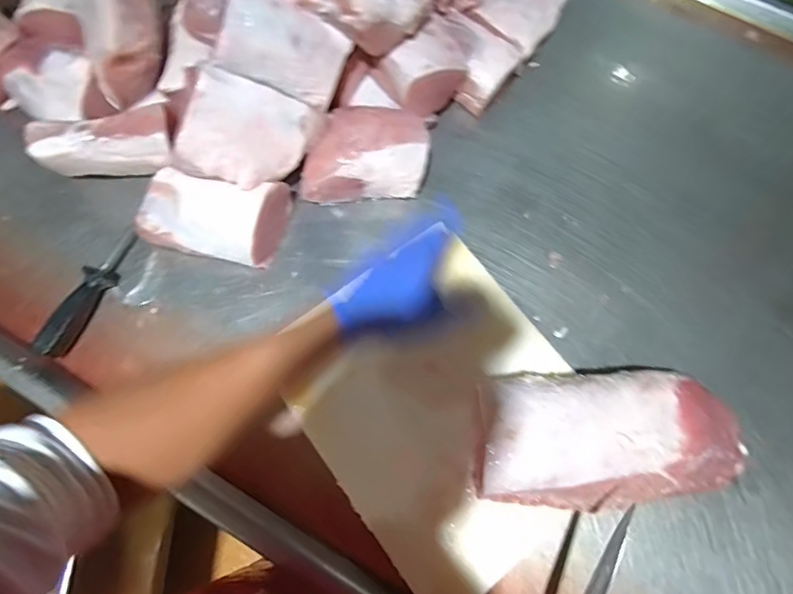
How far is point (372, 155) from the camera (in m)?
0.640
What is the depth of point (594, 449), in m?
0.495
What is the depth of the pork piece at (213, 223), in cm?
64.3
